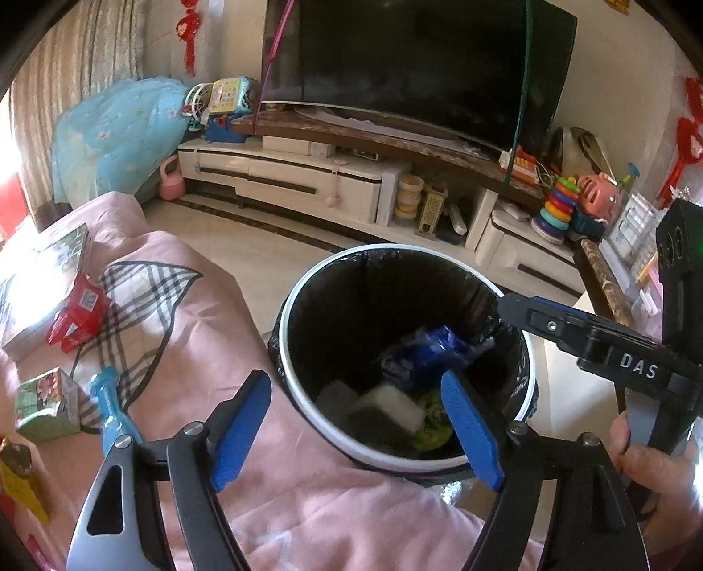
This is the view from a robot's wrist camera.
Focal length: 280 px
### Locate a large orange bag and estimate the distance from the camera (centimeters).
Not visible.

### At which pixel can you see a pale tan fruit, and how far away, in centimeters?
No pale tan fruit in this image.

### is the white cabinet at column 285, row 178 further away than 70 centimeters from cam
Yes.

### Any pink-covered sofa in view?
Yes.

